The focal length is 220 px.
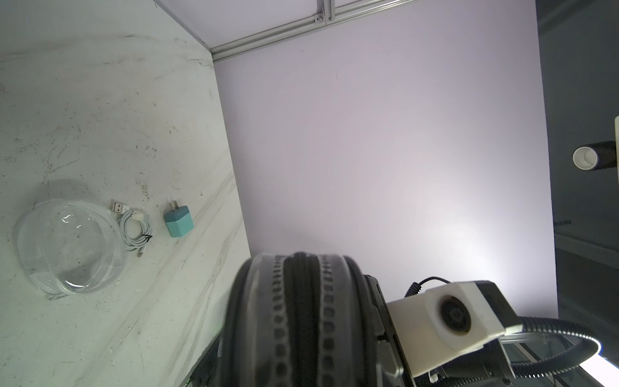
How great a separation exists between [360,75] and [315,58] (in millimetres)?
156

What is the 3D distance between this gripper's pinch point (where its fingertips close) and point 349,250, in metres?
0.71

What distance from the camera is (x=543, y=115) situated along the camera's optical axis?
0.63 m

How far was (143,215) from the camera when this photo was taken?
362 millimetres

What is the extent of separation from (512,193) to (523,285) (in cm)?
28.7

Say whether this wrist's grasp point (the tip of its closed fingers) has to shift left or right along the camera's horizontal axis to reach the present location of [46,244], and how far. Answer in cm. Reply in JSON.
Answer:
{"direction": "left", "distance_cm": 28.9}

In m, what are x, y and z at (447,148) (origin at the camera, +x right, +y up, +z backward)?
(0.447, 0.125, -0.678)

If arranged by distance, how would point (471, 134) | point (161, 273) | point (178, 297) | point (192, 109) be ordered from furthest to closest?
point (471, 134), point (192, 109), point (178, 297), point (161, 273)

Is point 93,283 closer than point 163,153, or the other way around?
point 93,283

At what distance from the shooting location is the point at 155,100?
0.43m

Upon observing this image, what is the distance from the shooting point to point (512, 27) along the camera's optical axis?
61.2 centimetres

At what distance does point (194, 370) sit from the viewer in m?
0.42

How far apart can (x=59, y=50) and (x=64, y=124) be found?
94 millimetres

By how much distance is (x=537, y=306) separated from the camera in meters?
0.70

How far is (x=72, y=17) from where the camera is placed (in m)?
0.31

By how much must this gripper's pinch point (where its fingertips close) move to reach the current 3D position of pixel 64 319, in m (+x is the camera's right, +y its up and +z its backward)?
(-0.274, -0.087, -0.153)

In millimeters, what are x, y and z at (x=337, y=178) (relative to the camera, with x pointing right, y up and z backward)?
(112, 38, -740)

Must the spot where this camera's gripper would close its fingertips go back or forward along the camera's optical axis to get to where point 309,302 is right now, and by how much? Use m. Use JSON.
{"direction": "back", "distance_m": 0.033}

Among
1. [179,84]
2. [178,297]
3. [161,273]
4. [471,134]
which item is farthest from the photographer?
[471,134]

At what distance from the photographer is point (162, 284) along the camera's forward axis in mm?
382

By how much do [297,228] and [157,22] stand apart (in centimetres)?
63.7

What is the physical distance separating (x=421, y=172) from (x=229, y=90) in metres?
0.69

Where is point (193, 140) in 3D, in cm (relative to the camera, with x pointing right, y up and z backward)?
(-27.2, 11.7, -53.8)

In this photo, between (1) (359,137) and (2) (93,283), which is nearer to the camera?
(2) (93,283)

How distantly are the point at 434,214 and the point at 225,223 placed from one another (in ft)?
2.14

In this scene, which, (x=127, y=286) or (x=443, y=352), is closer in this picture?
(x=443, y=352)

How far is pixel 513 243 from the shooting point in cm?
68.3
